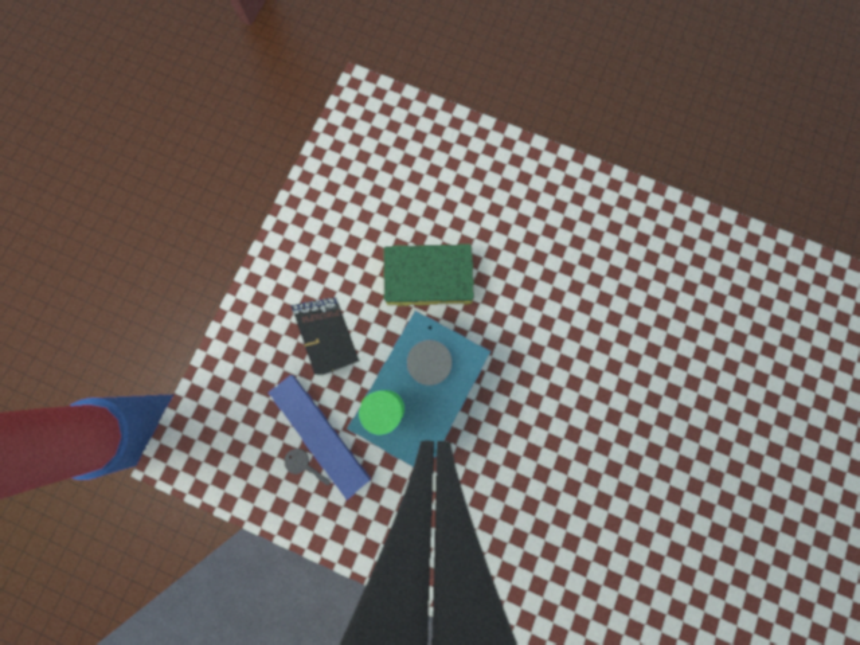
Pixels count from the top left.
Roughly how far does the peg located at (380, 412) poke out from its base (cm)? 5 centimetres
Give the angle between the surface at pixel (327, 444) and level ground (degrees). 0°
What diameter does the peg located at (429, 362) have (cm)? 5 centimetres
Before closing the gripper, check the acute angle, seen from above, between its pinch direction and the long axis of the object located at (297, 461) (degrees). 22°
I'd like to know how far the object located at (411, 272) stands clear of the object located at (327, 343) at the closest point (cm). 5 centimetres
